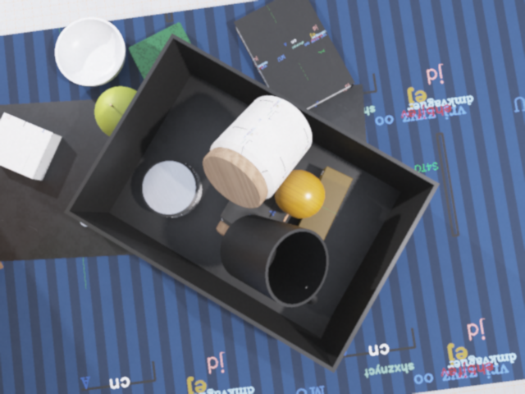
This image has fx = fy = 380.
The nearer to the camera, of the jar at x=257, y=151 and the spot at pixel x=319, y=139, is the jar at x=257, y=151.
Straight-line distance, the box at x=26, y=147 to the jar at x=257, y=151: 38.9 centimeters.
The straight-line distance between the bowl at x=90, y=52 and the can at x=171, y=188 is 26.1 centimeters.
The camera sees the spot at pixel x=383, y=262 at a depth of 48.4 centimeters.
The distance between the lens and the spot at pixel x=230, y=76 is 50.0 centimeters.
